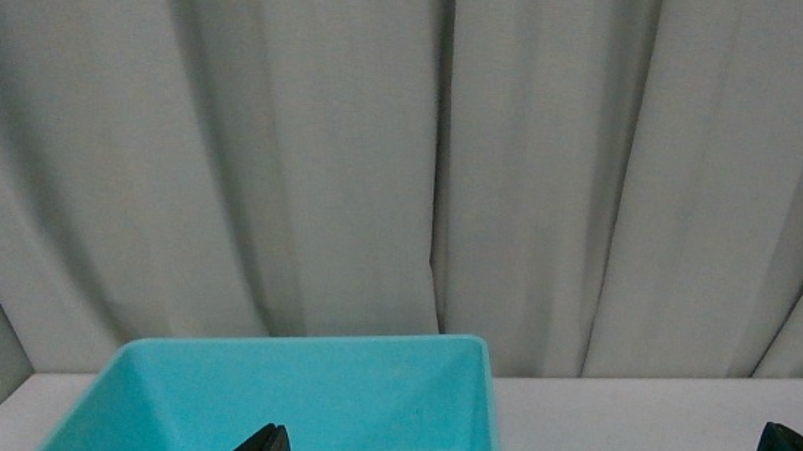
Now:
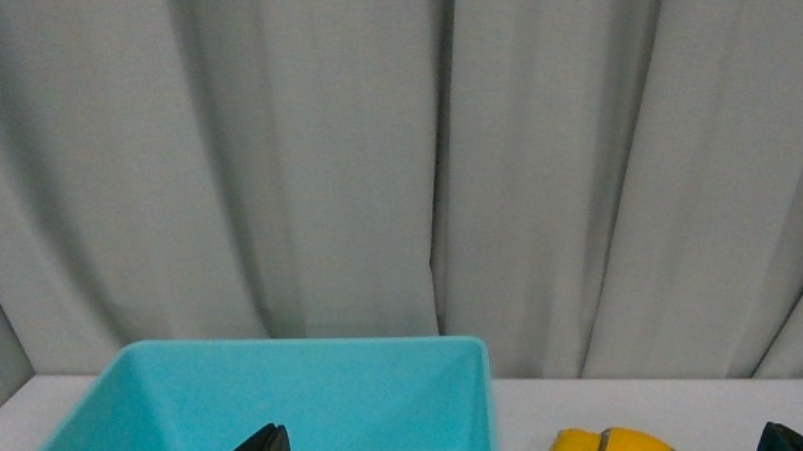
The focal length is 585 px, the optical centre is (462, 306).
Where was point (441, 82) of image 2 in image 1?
[441, 80]
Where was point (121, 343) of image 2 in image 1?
[121, 342]
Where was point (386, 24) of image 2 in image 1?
[386, 22]
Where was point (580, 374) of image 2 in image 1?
[580, 373]
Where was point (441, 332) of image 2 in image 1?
[441, 330]
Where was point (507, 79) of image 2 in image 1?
[507, 77]
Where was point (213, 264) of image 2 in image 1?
[213, 263]
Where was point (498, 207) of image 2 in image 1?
[498, 206]
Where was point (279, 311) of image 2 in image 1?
[279, 310]
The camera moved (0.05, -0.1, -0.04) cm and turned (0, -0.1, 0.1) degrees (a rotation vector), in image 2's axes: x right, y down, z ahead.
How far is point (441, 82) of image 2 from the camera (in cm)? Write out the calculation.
Match in image 1: (441, 80)
Lens distortion: small
With the camera's turn undone = (441, 80) rotated by (0, 0.1, -0.1) degrees = (442, 80)
Disparity in y = 80 − 82 = -2 px, too small to triangulate
Depth by eye ≈ 38.0 cm
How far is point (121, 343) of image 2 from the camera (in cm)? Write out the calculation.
Match in image 1: (121, 342)
Lens distortion: small
With the camera's turn undone = (121, 342) rotated by (0, 0.1, -0.1) degrees = (122, 343)
Disparity in x = 122 − 121 = 1 px, too small to triangulate
Depth by eye ≈ 50.5 cm
